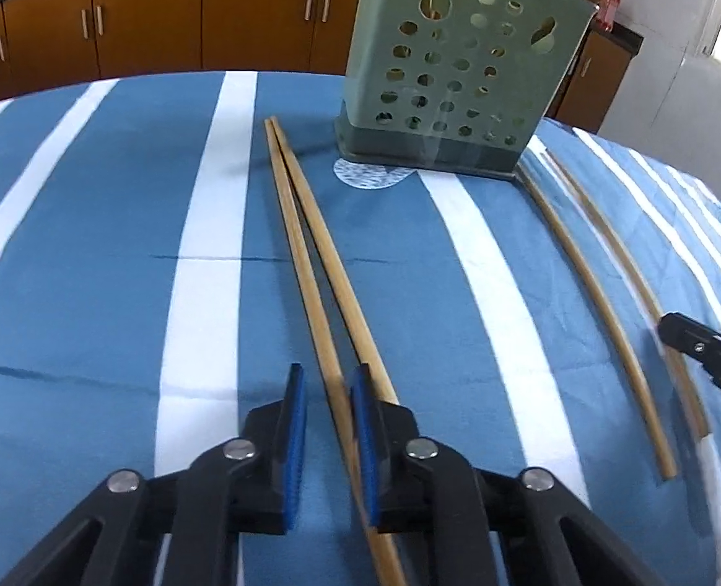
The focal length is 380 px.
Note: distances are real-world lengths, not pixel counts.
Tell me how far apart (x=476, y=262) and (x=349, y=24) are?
4.090ft

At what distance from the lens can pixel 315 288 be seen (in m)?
0.151

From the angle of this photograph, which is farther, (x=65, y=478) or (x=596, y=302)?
(x=596, y=302)

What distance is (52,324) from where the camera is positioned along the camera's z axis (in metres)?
0.116

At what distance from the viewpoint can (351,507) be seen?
105 millimetres

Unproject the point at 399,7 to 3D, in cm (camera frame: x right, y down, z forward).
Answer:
(2.2, -13.8, 14.7)

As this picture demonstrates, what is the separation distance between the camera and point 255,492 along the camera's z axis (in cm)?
6.3

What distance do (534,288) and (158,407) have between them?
178 millimetres

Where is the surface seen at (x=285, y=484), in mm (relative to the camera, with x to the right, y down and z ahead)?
(-14, 37, 66)

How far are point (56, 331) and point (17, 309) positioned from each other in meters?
0.028

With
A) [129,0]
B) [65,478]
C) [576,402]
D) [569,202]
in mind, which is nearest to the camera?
[65,478]

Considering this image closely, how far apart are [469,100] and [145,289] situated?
0.198 m

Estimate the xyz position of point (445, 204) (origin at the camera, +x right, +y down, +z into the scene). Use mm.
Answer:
(49, -50, 211)

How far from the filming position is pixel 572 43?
0.163m

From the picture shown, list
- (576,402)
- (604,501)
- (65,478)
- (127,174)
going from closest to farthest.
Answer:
(65,478)
(604,501)
(576,402)
(127,174)

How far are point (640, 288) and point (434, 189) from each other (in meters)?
0.159

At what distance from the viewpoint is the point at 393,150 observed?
22.1 centimetres

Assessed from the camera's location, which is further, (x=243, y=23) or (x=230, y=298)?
(x=243, y=23)

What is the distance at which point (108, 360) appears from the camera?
0.115 meters

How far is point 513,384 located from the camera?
0.478 feet

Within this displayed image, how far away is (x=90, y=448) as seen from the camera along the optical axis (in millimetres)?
94

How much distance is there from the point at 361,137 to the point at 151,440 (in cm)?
19.0

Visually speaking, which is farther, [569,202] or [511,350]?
[569,202]
